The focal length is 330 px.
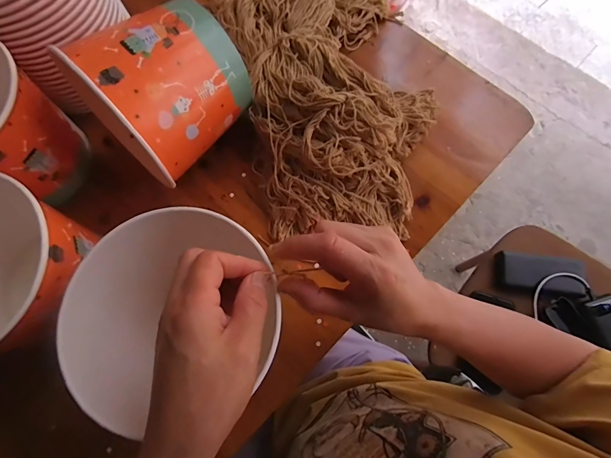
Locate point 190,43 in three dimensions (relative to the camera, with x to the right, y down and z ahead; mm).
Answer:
(-109, -176, 315)

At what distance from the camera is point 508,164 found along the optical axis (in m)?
1.111

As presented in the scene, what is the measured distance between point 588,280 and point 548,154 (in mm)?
642

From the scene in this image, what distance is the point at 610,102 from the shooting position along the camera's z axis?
3.850ft

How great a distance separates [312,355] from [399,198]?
7.77 inches

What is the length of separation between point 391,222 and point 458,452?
21.8cm

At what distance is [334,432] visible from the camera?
352mm

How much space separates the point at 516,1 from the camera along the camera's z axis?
1.442 m

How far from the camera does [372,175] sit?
0.364 meters

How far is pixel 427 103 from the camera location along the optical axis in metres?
0.408

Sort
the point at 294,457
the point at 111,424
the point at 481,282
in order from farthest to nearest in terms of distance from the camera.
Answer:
the point at 481,282
the point at 294,457
the point at 111,424

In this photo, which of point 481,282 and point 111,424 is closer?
point 111,424

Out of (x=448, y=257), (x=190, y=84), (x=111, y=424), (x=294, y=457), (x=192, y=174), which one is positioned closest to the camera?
(x=111, y=424)

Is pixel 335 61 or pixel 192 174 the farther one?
pixel 192 174

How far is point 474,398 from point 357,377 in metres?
0.155

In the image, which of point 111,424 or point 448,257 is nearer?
point 111,424

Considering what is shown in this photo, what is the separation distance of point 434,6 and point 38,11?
1.434 metres

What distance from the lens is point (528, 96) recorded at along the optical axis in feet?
3.856

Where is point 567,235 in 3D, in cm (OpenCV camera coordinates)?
(82.2, 2.0, 104.5)

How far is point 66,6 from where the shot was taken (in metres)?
0.345

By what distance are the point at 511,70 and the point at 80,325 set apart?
1.454 m

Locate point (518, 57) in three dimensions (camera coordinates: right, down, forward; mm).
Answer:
(770, -623, 1206)

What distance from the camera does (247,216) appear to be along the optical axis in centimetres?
40.2
